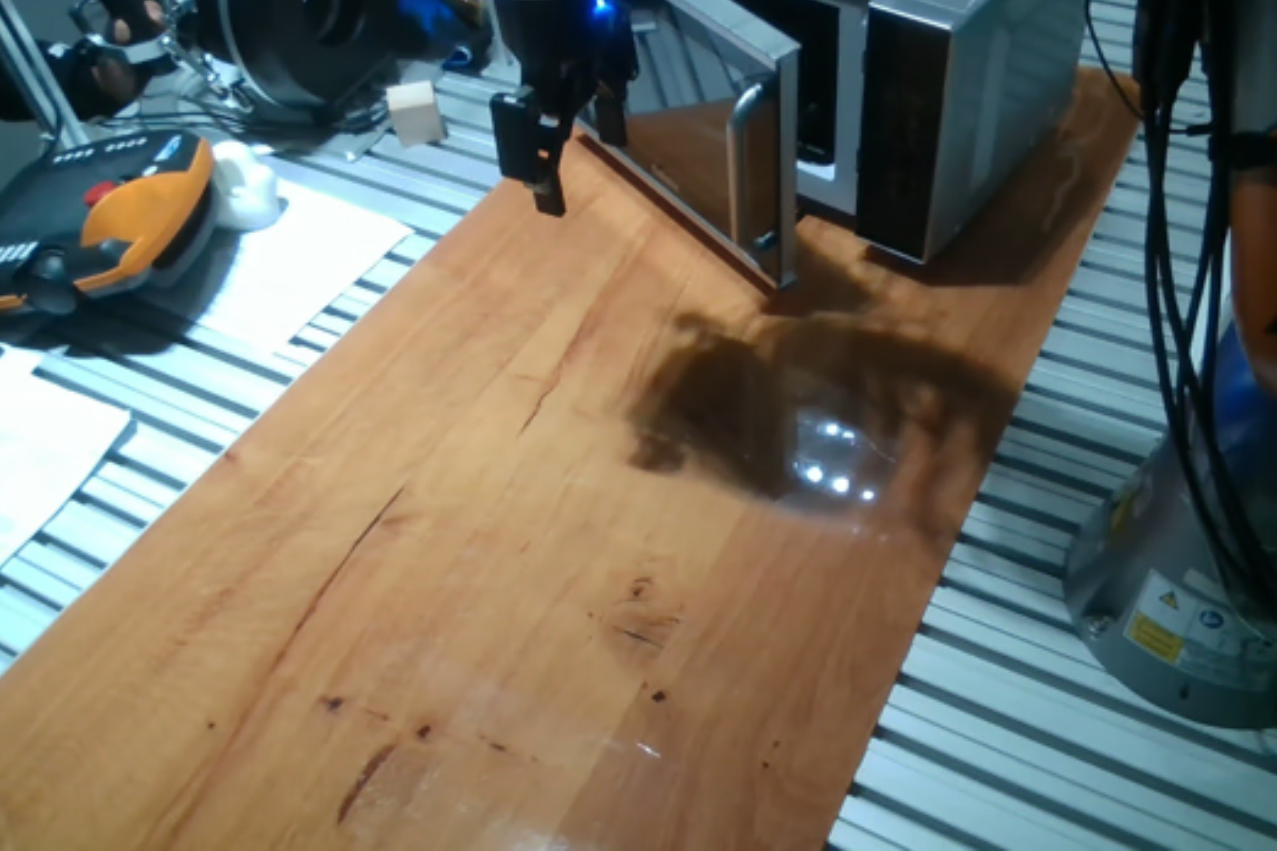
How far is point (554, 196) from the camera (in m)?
0.795
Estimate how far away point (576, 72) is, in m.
0.762
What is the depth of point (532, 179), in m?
0.754
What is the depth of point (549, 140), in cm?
76.5
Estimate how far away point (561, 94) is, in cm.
75.4
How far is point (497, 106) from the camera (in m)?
0.728
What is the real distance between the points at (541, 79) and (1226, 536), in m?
0.515
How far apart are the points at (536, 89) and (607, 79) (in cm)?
7.0
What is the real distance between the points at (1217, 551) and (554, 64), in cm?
51.5
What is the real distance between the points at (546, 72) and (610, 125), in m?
0.121
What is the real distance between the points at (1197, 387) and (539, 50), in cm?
46.6
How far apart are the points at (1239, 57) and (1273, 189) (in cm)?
6.0
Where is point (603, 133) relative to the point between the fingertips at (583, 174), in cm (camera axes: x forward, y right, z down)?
2.2, 1.2, -3.6
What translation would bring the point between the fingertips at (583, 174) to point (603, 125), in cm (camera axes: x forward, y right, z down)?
1.6, 1.3, -4.1
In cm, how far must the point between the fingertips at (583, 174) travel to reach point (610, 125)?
4.6
